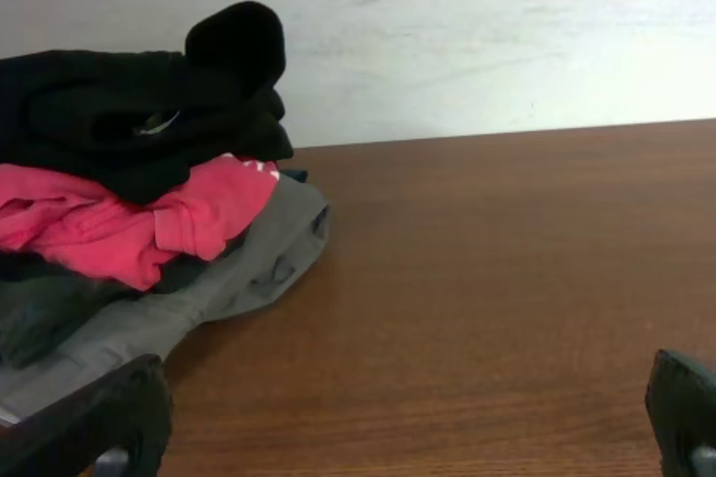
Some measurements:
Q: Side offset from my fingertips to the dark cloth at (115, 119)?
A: Left 18.5 cm
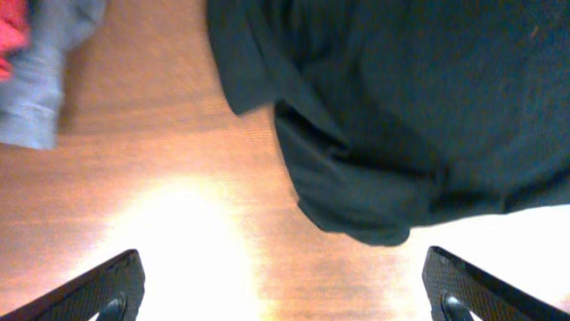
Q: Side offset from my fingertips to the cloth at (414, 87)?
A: Right 12.9 cm
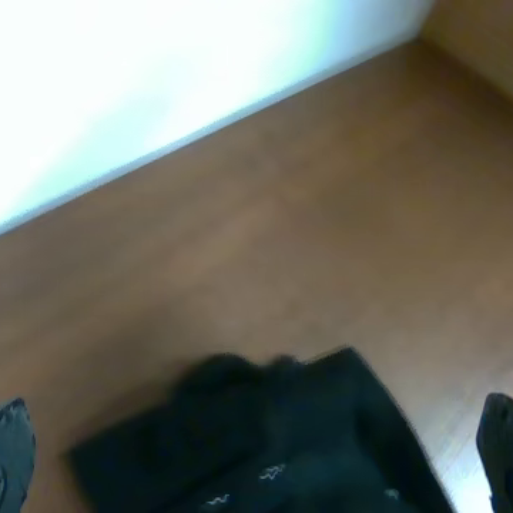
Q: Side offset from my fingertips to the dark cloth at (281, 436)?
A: Right 1.6 cm
